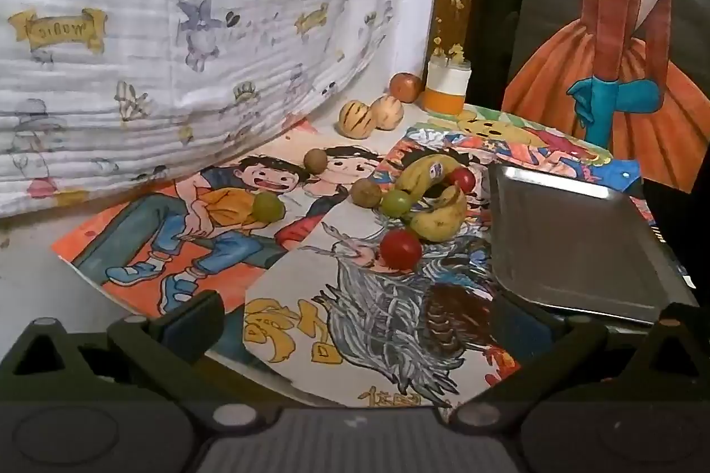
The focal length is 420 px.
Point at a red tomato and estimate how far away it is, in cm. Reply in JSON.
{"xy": [401, 246], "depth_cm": 30.2}
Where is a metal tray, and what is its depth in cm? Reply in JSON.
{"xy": [572, 246], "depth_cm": 37.5}
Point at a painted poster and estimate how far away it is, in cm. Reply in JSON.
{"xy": [625, 38], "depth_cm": 81.1}
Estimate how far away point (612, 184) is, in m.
0.515
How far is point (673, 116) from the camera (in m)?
0.819
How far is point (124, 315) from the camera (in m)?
0.221
